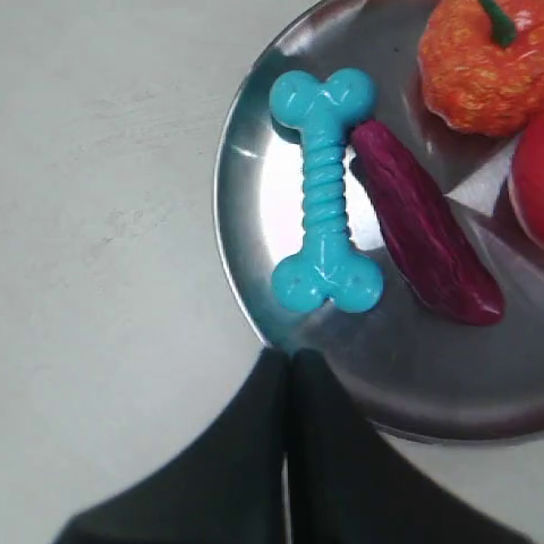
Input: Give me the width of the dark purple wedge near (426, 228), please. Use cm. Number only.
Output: 3.7
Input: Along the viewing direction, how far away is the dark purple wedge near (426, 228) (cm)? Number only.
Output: 28.1
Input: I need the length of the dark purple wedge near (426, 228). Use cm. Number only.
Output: 11.9
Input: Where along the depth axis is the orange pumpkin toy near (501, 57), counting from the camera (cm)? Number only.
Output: 27.4
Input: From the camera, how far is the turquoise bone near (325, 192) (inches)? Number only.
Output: 11.7
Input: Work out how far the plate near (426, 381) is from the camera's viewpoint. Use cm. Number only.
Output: 30.0
